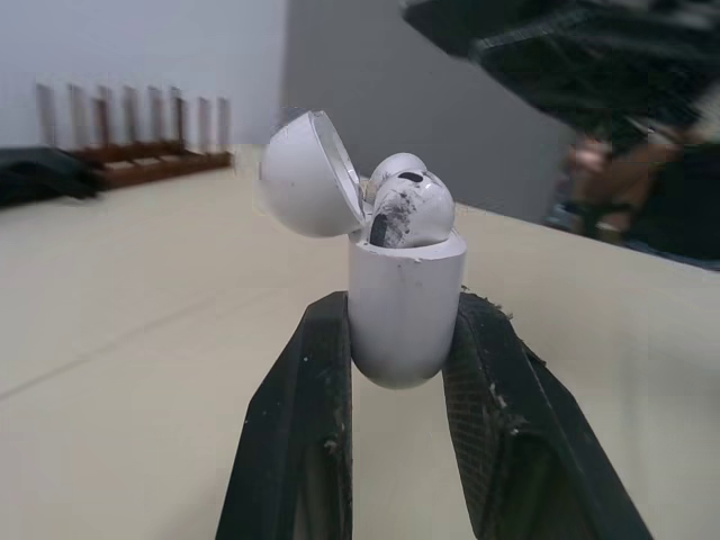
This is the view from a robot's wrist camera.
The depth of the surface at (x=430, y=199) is 7.2 centimetres.
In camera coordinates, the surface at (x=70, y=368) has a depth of 23.6 centimetres.
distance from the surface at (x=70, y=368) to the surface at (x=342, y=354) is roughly 23.0 centimetres
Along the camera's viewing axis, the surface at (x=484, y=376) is 6.5 centimetres out.
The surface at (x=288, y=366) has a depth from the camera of 6.9 centimetres.
